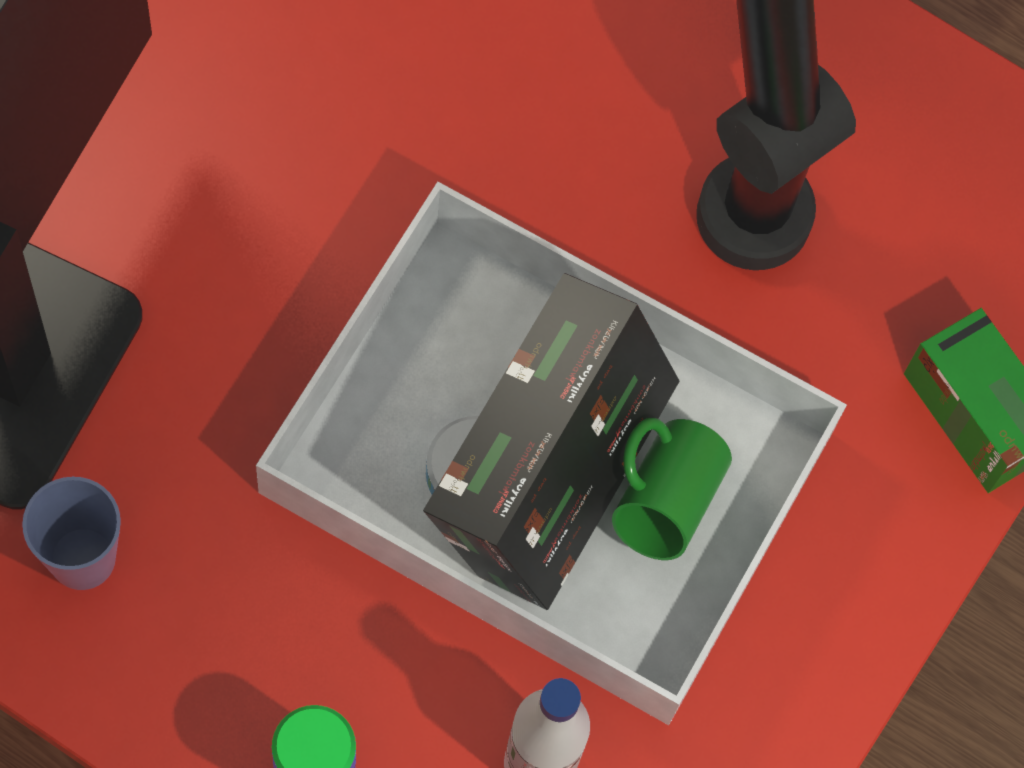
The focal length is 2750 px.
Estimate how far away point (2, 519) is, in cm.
232.9
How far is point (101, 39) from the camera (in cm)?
220.1
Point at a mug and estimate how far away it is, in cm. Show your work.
Pixel: (669, 486)
Edges: (631, 548), (694, 421)
Size in the image = sqrt((694 - 631)^2 + (548 - 421)^2) = 142 px
Physical size ≈ 12.0 cm
Depth = focal length * physical size / size in the image = 2750 * 12.0 / 142 = 232.4 cm
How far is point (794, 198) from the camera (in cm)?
237.6
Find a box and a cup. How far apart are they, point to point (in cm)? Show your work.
Box: pixel (553, 441), depth ≈ 218.4 cm
Cup: pixel (74, 531), depth ≈ 232.5 cm
Offset across the image ≈ 41.0 cm
Depth offset = 232.5 - 218.4 = 14.1 cm
Straight-line distance = sqrt(offset across the image^2 + depth offset^2) = sqrt(41.0^2 + 14.1^2) = 43.4 cm
